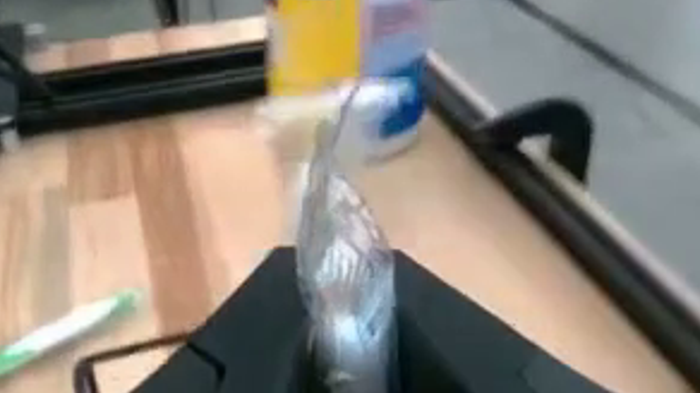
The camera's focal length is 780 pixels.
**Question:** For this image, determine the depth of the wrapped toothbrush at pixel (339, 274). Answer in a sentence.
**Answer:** The distance between the lens and the wrapped toothbrush at pixel (339, 274) is 9.0 centimetres.

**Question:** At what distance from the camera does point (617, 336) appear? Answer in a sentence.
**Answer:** From where the picture was taken, point (617, 336) is about 40.0 centimetres away.

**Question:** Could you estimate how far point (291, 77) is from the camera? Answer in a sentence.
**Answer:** The distance between the camera and point (291, 77) comes out to 50.4 centimetres.

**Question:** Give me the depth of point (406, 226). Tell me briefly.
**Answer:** From the lens, point (406, 226) is about 47.4 centimetres away.

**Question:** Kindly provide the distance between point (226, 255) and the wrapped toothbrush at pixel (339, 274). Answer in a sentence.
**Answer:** The 3D distance between point (226, 255) and the wrapped toothbrush at pixel (339, 274) comes to 36.9 centimetres.

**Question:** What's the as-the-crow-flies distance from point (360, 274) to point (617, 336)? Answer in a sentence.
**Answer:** Measured in 3D, the distance from point (360, 274) to point (617, 336) is 34.1 centimetres.

